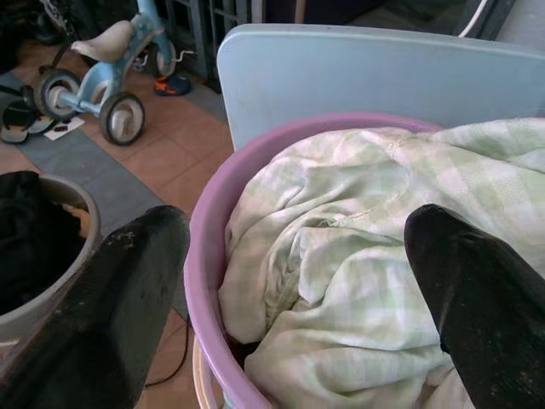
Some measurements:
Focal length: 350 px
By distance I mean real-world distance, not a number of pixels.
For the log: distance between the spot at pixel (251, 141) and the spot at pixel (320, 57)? around 5.3in
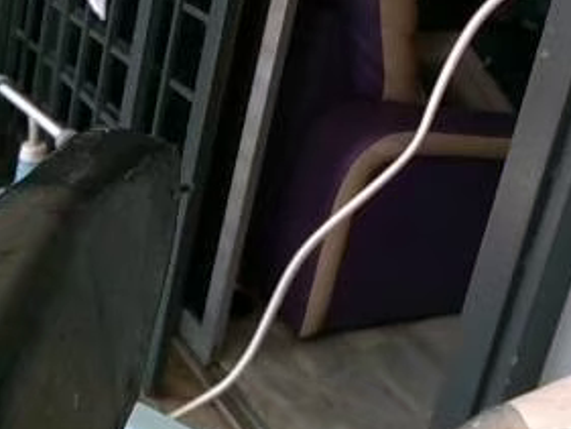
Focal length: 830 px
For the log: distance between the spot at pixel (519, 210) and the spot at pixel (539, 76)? around 5.2in
